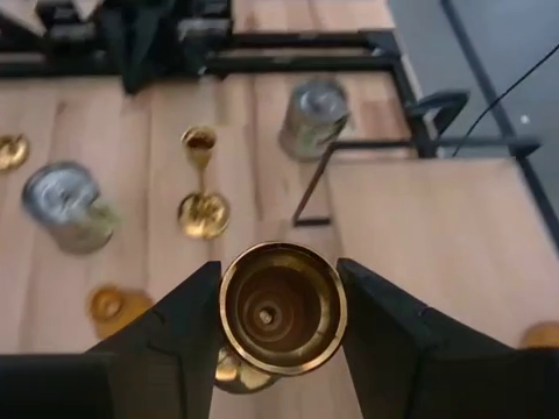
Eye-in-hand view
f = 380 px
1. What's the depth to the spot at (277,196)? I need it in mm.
513
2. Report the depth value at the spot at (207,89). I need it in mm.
579
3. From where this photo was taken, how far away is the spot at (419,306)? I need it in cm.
8
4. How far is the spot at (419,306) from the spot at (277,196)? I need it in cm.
44
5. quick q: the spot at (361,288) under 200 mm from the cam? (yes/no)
Yes.
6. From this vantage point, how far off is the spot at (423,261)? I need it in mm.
340
